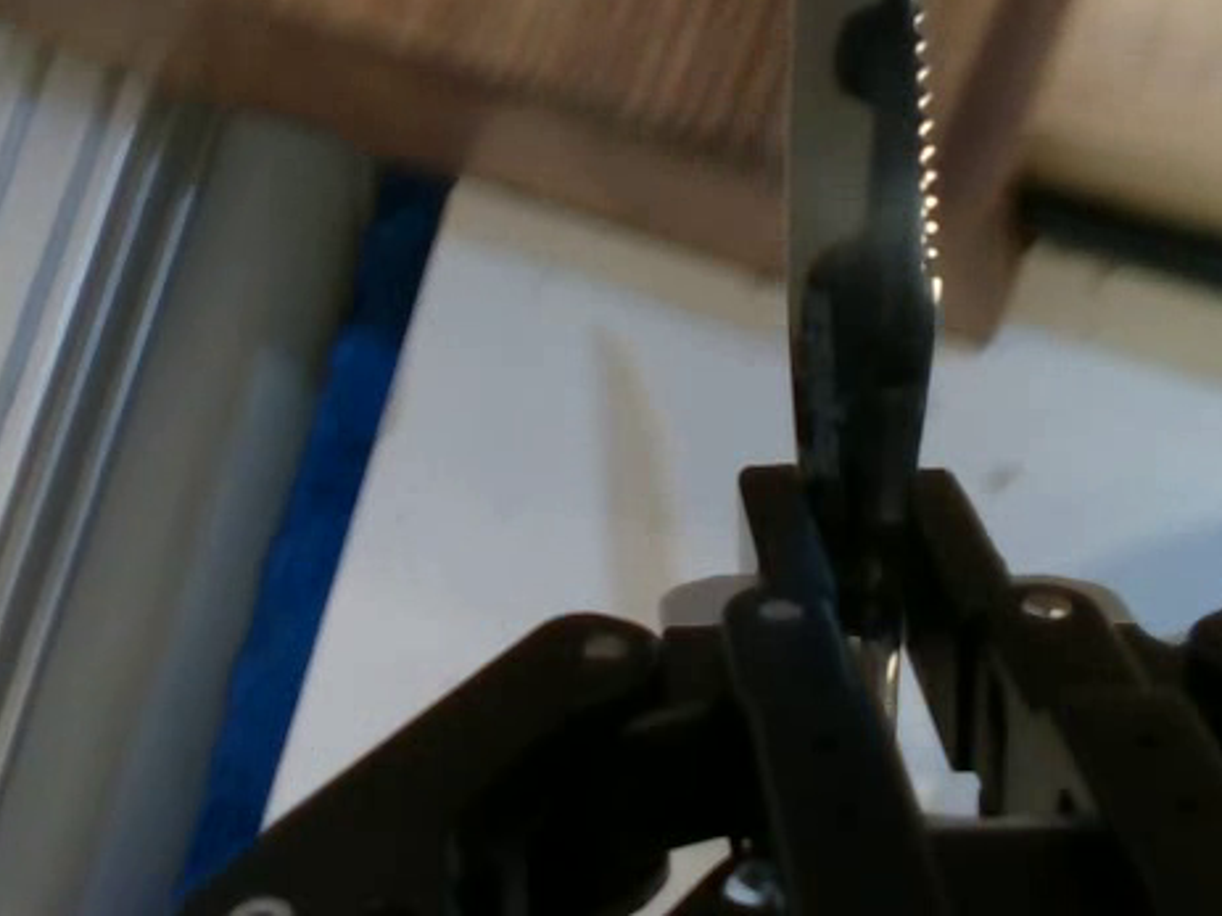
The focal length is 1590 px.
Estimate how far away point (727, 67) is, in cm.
34.6
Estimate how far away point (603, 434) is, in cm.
47.5
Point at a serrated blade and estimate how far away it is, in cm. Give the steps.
Pixel: (861, 135)
Edge pixels: (787, 179), (930, 176)
Span in the image = √((930 - 787)² + (179 - 176)²) = 143 px
Actual span ≈ 1.4 cm
Distance from the camera = focal length · actual span / span in the image = 1590 · 1.4 / 143 = 15.6 cm
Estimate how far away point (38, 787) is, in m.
0.689
